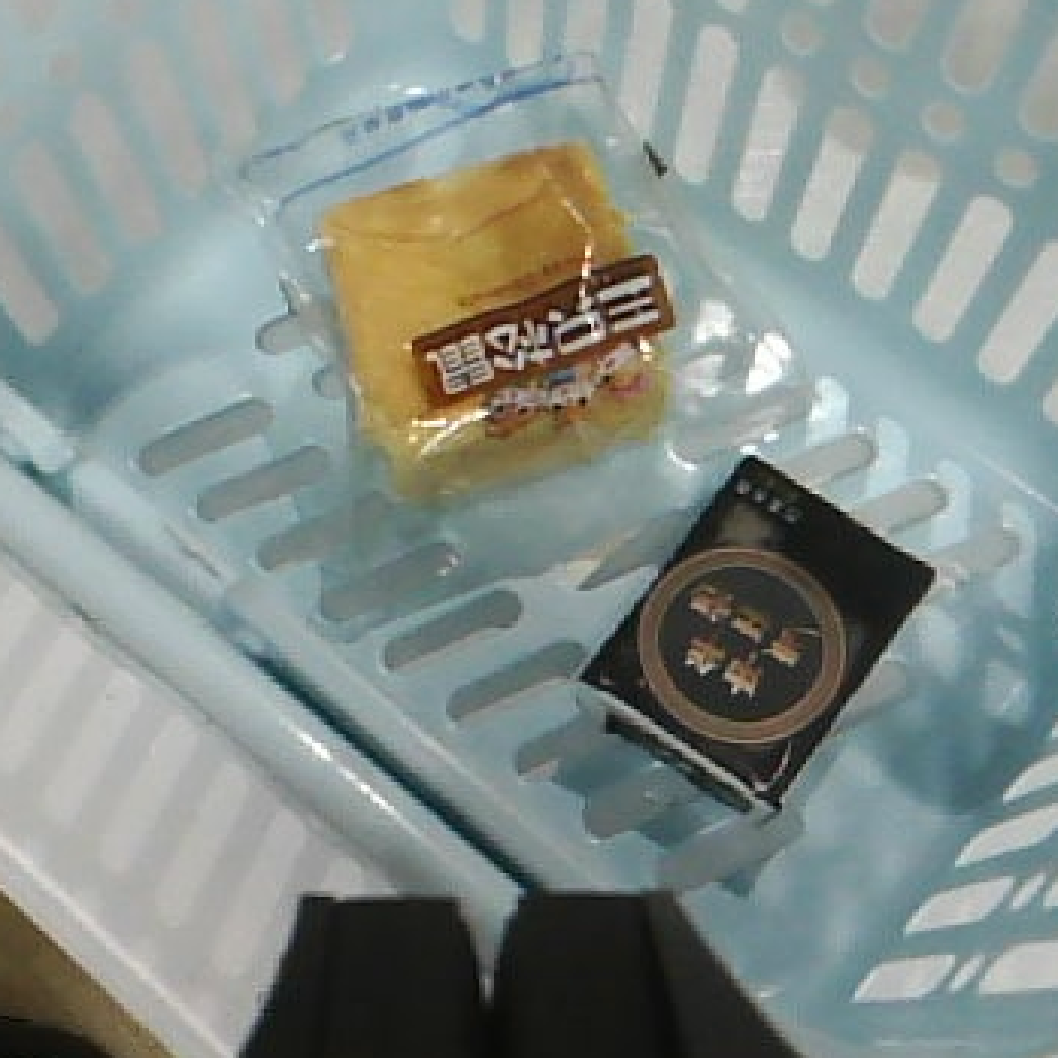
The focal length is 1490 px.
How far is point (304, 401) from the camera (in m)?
0.410
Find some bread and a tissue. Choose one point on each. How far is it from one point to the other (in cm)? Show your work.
Bread: at (501, 359), depth ≈ 35.7 cm
Tissue: at (759, 629), depth ≈ 35.3 cm
Offset in the image plane ≈ 8.9 cm
Depth offset = 35.7 − 35.3 = 0.4 cm
Distance = √(offset in the image plane² + depth offset²) = √(8.9² + 0.4²) = 8.9 cm
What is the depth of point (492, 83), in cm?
40.7
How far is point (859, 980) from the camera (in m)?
0.336
